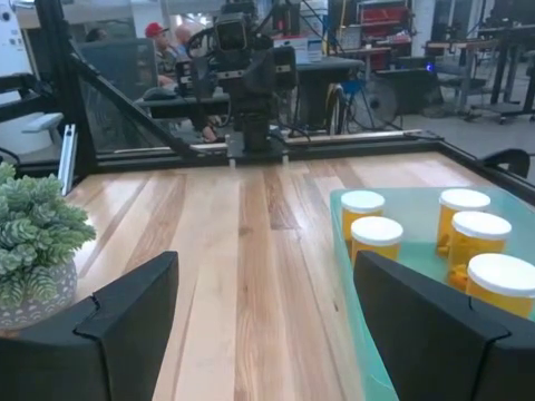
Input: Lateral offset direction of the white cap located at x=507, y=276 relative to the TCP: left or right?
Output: right
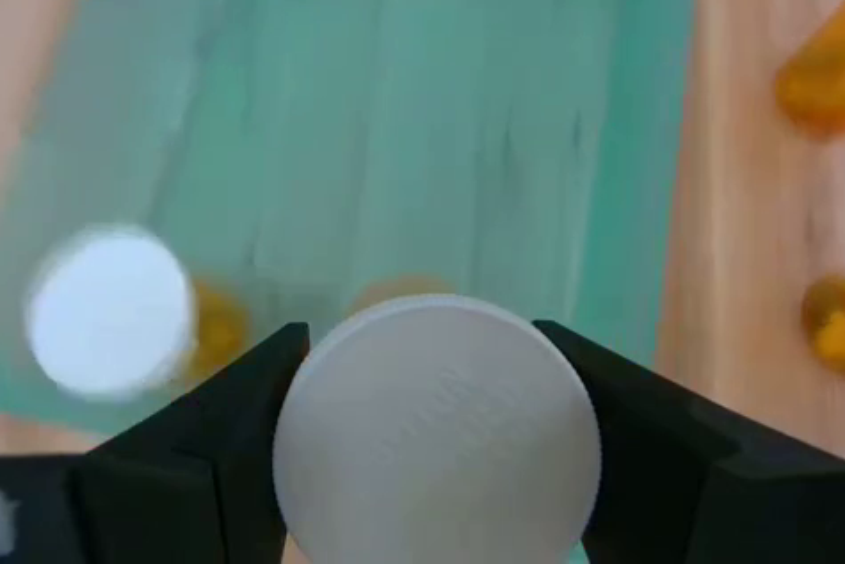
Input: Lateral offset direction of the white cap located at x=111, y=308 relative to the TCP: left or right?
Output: left
